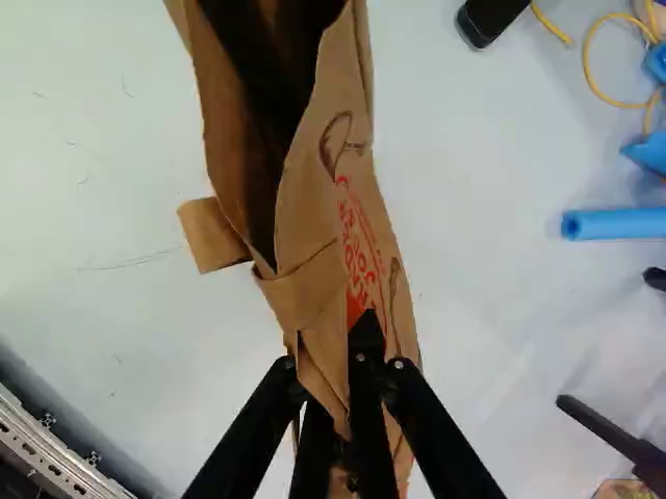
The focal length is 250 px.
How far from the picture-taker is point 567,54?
0.40 meters

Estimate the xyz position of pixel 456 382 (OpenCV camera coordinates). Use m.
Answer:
(0.240, 0.261, 0.525)

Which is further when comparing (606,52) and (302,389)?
(606,52)

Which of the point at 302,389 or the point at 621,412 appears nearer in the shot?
the point at 302,389

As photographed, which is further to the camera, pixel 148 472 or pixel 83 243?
pixel 148 472

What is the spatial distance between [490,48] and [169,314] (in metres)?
0.67

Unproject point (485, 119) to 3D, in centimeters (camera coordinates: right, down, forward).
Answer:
(23.6, -23.2, 40.7)

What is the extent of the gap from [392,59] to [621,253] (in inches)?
24.02

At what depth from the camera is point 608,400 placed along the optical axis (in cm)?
61.6

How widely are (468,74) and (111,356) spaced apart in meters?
0.75

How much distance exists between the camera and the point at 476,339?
0.51 m

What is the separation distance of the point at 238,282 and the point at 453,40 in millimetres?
509

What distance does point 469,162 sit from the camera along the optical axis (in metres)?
0.42

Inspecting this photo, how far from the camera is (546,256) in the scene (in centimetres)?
48.6

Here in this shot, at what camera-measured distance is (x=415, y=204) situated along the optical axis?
16.65 inches

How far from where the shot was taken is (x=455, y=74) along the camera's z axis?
0.39m

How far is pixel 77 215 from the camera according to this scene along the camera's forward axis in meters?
0.35

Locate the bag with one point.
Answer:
(312, 234)
